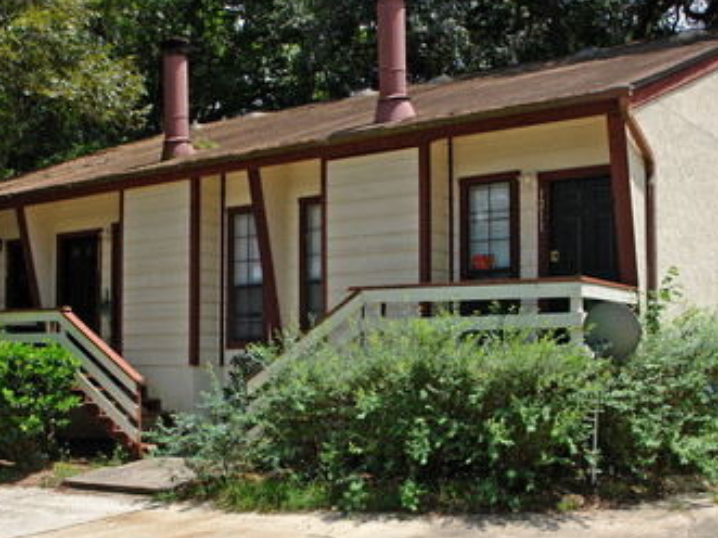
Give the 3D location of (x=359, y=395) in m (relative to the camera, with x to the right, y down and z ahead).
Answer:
(-0.01, 1.10, 8.58)

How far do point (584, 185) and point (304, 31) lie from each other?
13772 mm

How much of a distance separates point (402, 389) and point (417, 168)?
3807 millimetres

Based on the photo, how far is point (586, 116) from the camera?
32.7 feet

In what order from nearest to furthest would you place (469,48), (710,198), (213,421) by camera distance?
(213,421)
(710,198)
(469,48)

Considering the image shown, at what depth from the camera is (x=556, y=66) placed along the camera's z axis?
48.6 feet

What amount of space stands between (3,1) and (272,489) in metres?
14.1

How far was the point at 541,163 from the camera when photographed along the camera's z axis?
1127 cm

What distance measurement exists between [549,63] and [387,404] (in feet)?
28.1

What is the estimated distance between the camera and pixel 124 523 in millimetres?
8513

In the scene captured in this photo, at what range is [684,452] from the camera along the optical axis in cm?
812

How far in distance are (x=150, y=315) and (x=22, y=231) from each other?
323cm

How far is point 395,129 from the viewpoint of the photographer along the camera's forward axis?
36.5 ft

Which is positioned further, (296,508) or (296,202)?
(296,202)

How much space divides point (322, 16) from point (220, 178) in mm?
10045

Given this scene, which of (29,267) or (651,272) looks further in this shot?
(29,267)

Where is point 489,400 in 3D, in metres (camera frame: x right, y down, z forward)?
(1.06, 1.08, 8.23)

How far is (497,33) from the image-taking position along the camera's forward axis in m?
24.7

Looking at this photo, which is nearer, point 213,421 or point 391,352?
point 391,352

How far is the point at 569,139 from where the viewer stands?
11102 millimetres

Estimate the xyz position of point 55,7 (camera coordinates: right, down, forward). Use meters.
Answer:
(-5.87, -5.05, 18.86)

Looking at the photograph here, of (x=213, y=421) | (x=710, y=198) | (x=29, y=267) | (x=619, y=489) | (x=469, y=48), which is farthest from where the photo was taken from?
(x=469, y=48)

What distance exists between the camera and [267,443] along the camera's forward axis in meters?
9.37
